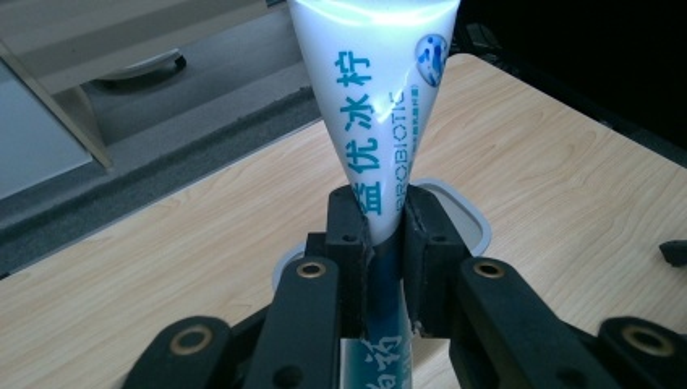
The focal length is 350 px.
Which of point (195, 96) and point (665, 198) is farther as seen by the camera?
point (195, 96)

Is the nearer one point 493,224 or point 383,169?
point 383,169

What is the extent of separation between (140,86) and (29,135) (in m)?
0.643

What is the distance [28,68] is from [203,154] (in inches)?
21.75

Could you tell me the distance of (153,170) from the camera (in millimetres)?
1328

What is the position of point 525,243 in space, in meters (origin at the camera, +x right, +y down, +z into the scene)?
(0.185, 0.050, 0.357)

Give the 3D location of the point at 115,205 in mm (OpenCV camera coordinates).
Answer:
(-810, 37, 1241)

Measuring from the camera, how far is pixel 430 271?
0.251 feet

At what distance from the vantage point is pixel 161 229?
1.318 feet

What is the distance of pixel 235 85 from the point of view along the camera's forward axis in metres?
1.615

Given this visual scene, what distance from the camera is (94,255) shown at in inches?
15.24

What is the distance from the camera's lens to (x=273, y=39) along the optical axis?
1844 millimetres

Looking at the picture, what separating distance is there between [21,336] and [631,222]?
0.619 metres

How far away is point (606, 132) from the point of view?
0.444m

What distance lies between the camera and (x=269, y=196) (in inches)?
16.56

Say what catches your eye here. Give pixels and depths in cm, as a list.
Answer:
- toothpaste tube (373, 122): 8.1 cm
- small grey bin (473, 222): 25.6 cm

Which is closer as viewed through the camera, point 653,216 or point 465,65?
point 653,216

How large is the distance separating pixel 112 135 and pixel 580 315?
168.2cm
